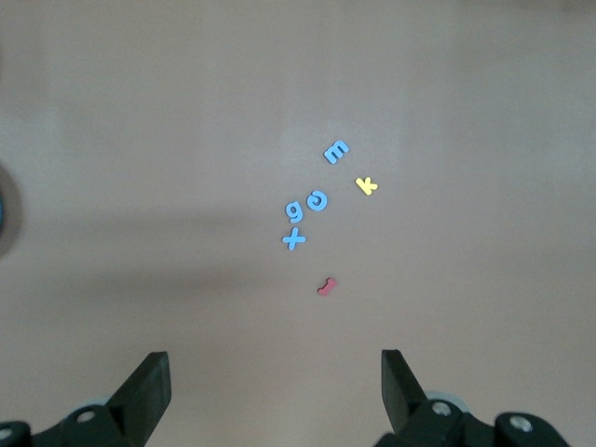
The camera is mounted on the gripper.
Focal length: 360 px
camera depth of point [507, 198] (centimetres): 63
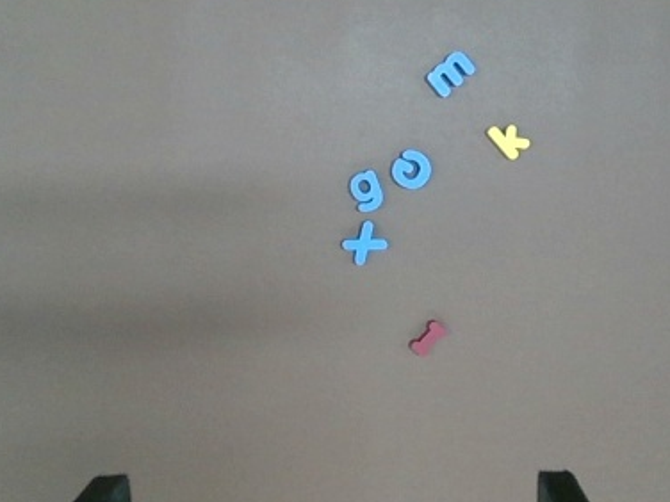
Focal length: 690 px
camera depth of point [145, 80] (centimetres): 55
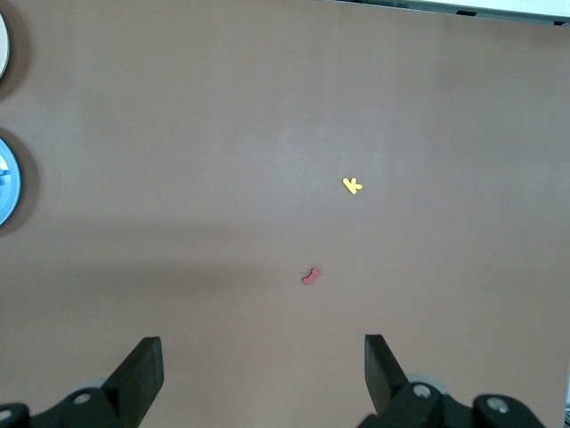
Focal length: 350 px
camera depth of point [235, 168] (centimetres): 61
